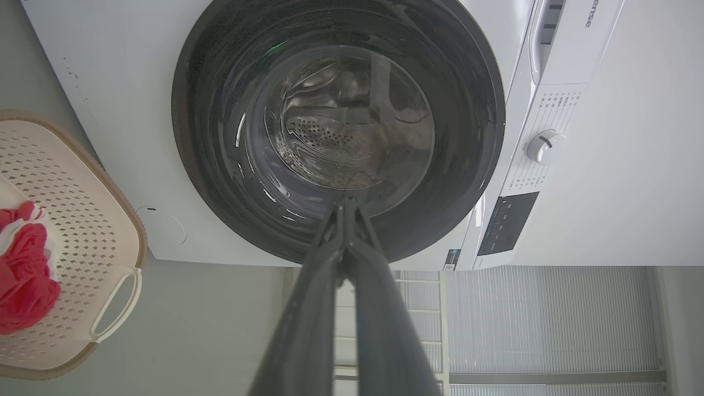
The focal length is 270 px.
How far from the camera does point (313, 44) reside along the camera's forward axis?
373mm

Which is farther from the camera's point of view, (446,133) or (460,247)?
(460,247)

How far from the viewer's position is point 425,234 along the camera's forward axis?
0.488 metres

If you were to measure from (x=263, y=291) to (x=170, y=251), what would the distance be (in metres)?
0.866

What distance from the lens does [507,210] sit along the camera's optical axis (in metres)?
0.517

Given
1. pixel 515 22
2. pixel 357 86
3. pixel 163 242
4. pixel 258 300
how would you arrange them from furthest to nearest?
pixel 258 300 → pixel 163 242 → pixel 357 86 → pixel 515 22

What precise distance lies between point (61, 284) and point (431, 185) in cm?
62.7

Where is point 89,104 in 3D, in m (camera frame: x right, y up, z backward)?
(-0.440, 0.146, -0.435)

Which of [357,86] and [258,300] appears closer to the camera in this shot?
[357,86]

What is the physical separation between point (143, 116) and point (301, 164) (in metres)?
0.277

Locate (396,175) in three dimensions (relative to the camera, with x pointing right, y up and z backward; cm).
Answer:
(8.5, 2.8, -50.2)

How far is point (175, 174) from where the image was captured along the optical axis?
50.2 centimetres

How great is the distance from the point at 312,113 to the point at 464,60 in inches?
10.06

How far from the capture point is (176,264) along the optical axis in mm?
762

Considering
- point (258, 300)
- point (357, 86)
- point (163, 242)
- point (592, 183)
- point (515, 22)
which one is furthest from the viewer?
point (258, 300)

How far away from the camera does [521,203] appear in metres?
0.513

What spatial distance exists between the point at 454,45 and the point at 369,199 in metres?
0.298

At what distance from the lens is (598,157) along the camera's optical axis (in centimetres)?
48.5

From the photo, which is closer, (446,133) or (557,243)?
(446,133)

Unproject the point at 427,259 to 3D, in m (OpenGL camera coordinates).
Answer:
(0.168, -0.151, -0.587)

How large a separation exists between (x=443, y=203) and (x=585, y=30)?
308 millimetres

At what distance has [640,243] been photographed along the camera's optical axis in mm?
612

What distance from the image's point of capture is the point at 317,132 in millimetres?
501
